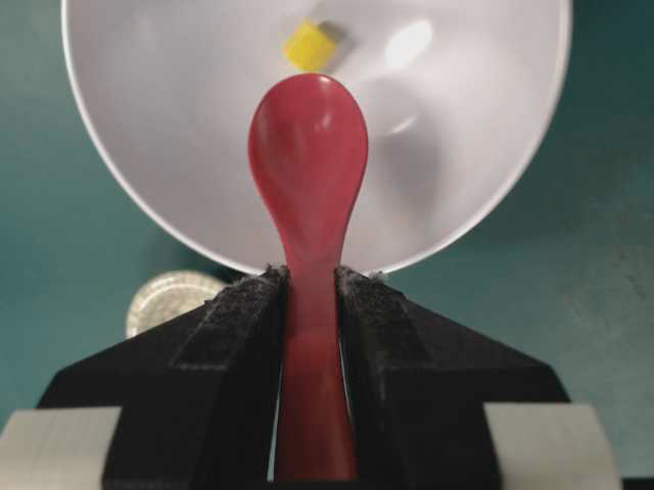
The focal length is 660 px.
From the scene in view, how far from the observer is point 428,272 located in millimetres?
281

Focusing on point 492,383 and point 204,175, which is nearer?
point 492,383

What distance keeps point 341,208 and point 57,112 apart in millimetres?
170

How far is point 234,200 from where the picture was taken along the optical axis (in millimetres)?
229

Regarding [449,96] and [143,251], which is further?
[143,251]

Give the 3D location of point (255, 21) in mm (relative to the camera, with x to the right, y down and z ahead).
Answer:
(-25, -85, 243)

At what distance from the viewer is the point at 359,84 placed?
24.8cm

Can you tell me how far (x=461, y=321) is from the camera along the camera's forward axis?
285 millimetres

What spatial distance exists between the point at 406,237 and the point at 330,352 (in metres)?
0.074

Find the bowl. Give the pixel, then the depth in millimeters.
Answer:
(153,124), 225 millimeters

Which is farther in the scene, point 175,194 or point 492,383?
point 175,194

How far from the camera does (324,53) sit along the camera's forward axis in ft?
0.790

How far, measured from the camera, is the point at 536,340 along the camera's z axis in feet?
0.931

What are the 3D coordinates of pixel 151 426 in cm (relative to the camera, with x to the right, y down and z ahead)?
(-2.0, 2.0, 7.7)

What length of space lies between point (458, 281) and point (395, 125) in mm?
75

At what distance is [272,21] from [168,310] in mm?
125

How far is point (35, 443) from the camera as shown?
74 mm

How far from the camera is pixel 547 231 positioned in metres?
0.267

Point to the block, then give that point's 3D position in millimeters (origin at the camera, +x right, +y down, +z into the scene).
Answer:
(309, 46), at (-5, -75, 238)

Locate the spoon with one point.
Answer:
(311,164)
